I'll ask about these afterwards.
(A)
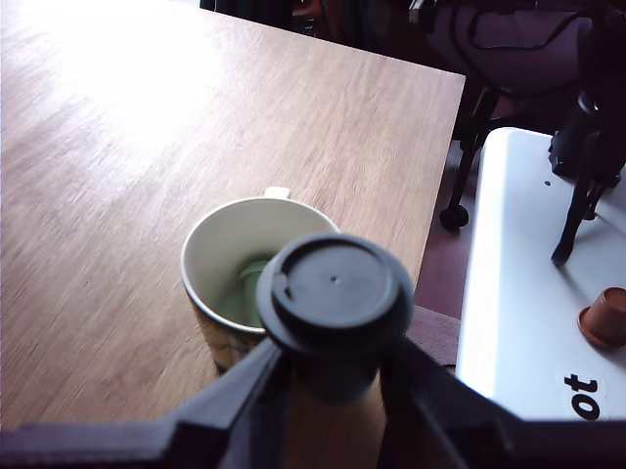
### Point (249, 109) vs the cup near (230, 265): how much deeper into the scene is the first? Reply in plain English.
Point (249, 109) is farther by 6.3 inches.

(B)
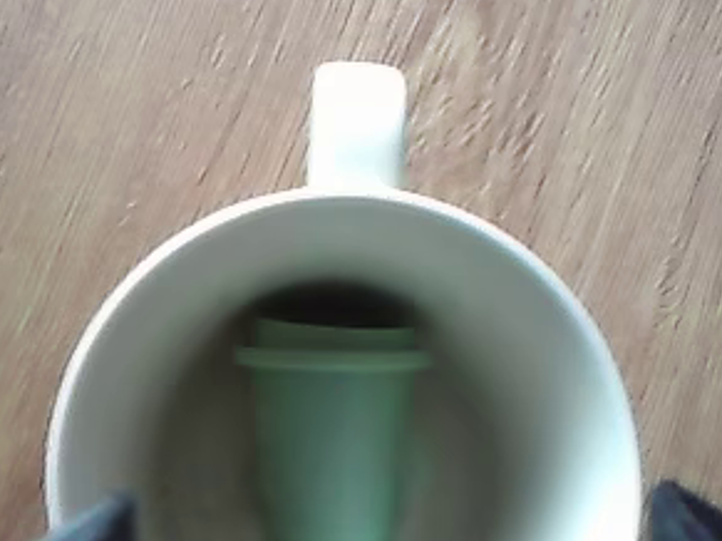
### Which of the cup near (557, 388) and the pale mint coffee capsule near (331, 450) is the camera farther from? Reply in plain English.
The pale mint coffee capsule is the farther one.

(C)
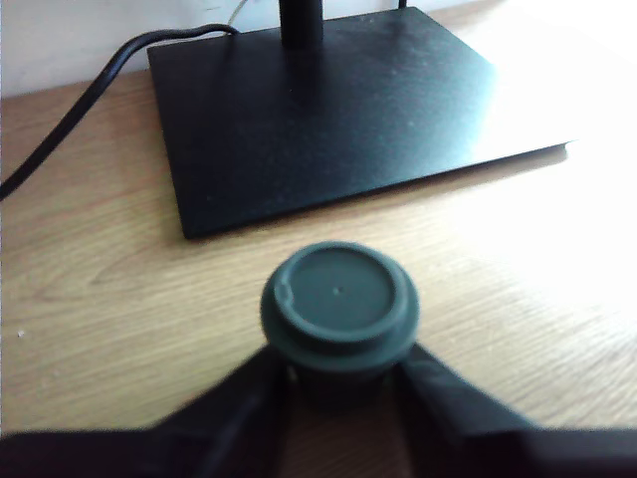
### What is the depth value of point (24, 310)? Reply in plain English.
That's 6.1 inches.

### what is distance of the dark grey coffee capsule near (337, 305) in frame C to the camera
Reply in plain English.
Depth: 3.7 inches.

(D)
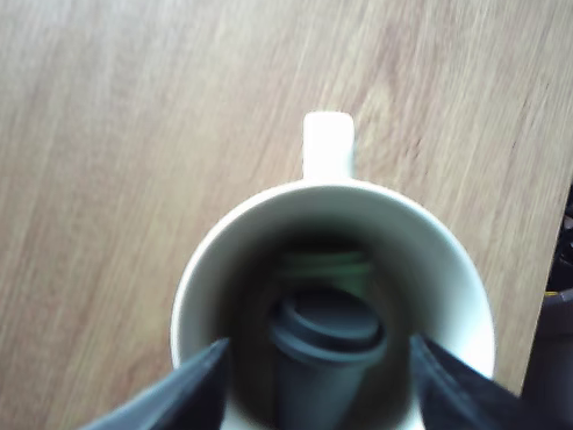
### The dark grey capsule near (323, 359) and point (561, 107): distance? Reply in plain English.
6.2 inches

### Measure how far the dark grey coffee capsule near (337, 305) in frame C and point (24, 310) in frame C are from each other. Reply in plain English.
Somewhere around 4.7 inches.

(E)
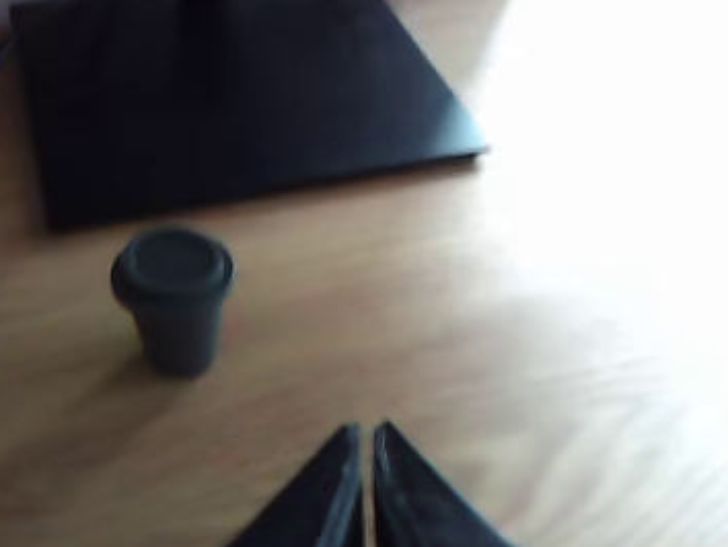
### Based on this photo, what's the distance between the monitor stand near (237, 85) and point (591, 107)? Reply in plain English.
It's about 6.2 inches.

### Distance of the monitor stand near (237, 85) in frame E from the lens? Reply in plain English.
It's about 16.0 inches away.

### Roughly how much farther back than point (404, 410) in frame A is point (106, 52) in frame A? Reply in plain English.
14.4 inches.

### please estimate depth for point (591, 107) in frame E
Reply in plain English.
Maybe 16.7 inches.

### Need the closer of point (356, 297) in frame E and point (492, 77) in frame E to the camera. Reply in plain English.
Point (356, 297) in frame E is closer.

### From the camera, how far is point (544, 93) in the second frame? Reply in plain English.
Its depth is about 10.0 inches.

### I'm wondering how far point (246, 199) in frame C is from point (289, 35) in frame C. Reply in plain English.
Estimated: 5.2 inches.

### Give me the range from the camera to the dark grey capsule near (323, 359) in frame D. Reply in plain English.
Estimated at 6.1 inches.

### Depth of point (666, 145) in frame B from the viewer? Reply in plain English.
Looks like 10.0 inches.

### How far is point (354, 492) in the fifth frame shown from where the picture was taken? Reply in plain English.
It's 4.5 inches away.

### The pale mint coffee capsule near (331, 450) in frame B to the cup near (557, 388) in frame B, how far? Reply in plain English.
Just about 1.8 inches.

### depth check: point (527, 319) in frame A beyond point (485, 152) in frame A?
no

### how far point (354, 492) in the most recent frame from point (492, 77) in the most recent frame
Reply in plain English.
They're about 14.0 inches apart.

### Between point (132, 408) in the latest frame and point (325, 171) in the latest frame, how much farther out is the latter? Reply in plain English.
I'd say 3.3 inches.

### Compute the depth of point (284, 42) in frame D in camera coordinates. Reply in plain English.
Depth: 9.3 inches.

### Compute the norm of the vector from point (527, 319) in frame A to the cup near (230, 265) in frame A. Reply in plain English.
Somewhere around 7.9 inches.

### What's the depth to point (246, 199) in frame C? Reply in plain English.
7.1 inches from the camera.

